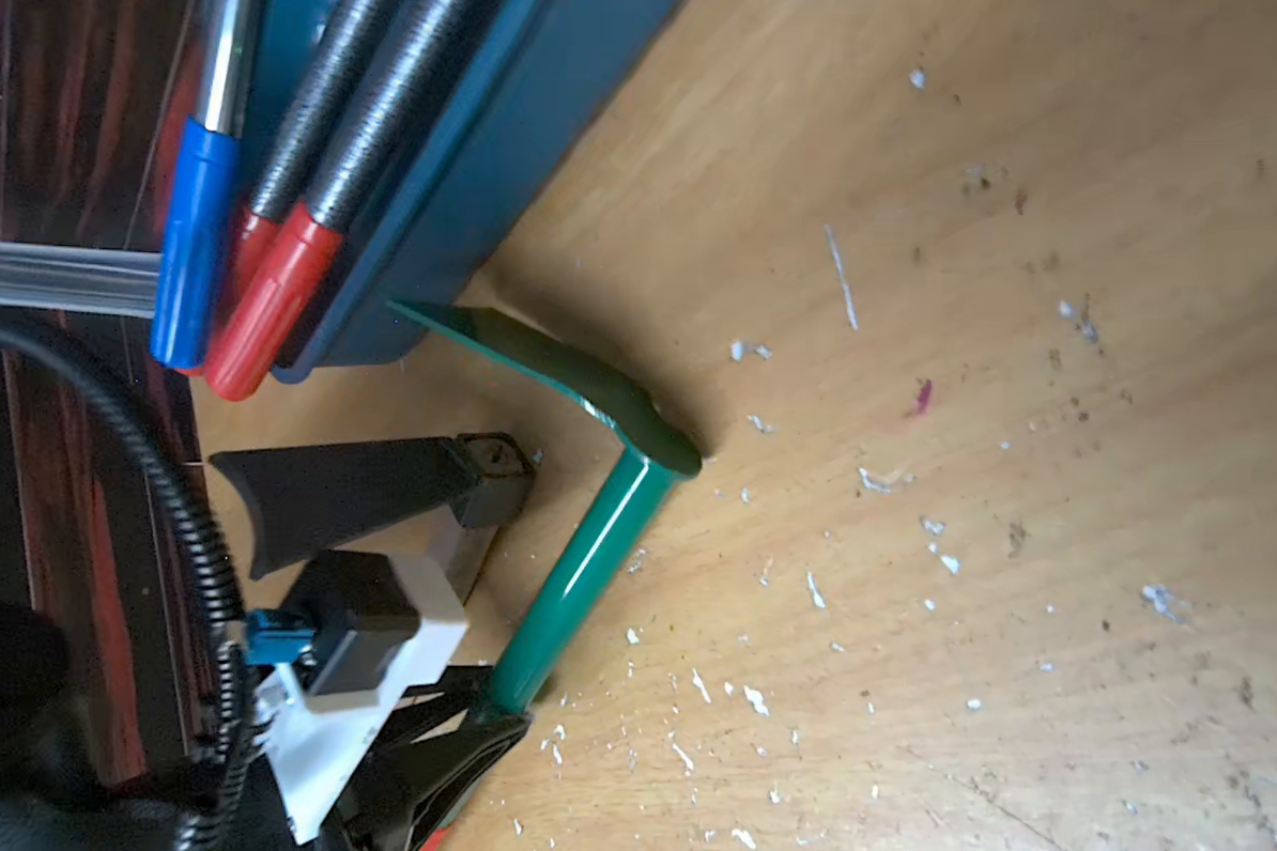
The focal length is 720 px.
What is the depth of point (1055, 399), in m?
0.177
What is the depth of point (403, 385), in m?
0.425
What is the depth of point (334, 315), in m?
0.320
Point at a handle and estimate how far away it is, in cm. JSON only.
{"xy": [206, 160], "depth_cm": 32.5}
